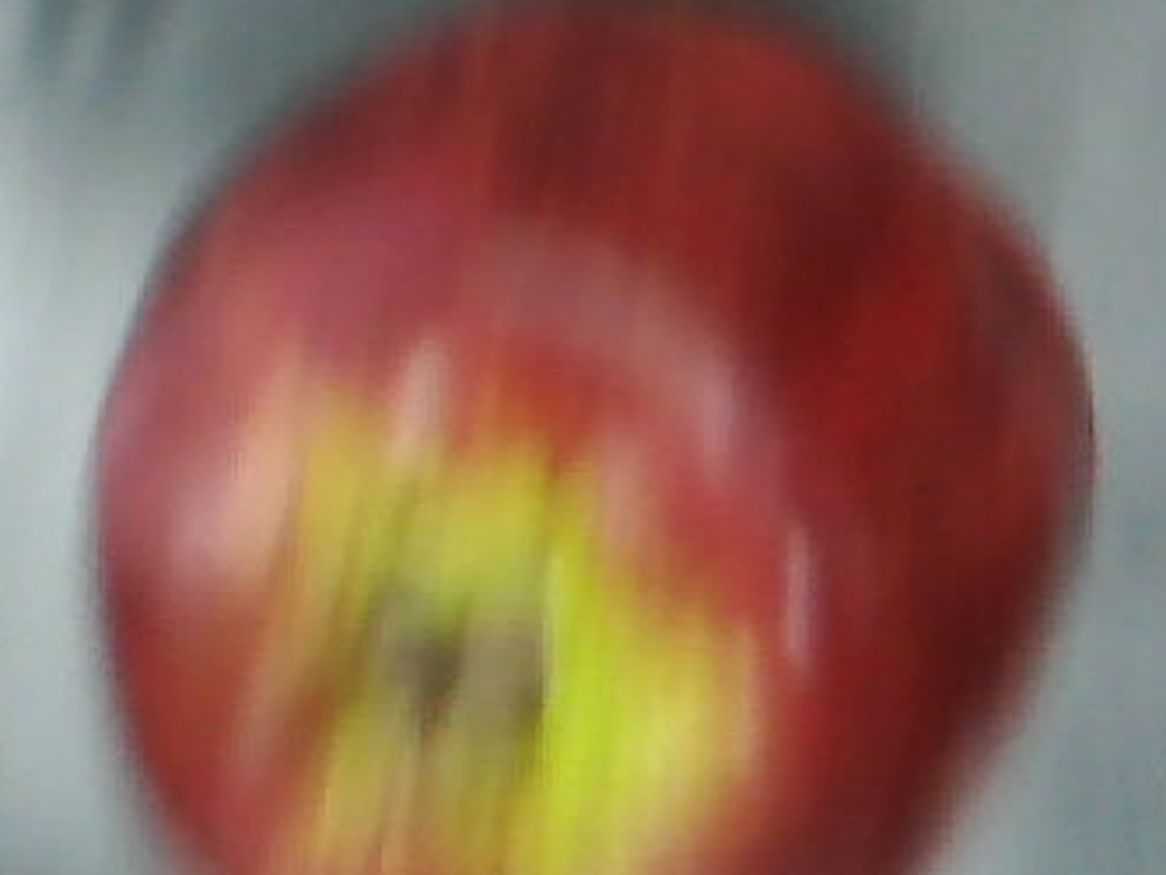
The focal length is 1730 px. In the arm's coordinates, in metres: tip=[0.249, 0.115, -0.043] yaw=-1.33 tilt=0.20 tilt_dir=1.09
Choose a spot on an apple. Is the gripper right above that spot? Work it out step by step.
Apple: at (597, 449)
Spot straight below the gripper: (594, 664)
Error right in the image ≈ 0.000 m
Error up in the image ≈ 0.016 m
Image right, in the arm's axes = (cos(yaw), sin(yaw)) = (cos(-1.33), sin(-1.33)) = (0.238, -0.971)
Image up, in the arm's axes = (-sin(yaw), cos(yaw)) = (0.971, 0.238)
Move = error right × image right + error up × image up = 0.000 × (0.238, -0.971) + 0.016 × (0.971, 0.238) = (0.016, 0.004) m
Goal = tip + move = (0.249, 0.115) + (0.016, 0.004) = (0.265, 0.119) m
Distance to move = √(0.016² + 0.004²) = 0.016 m
Lined up (within 0.02 m)? 0.016 < 0.02, so yes
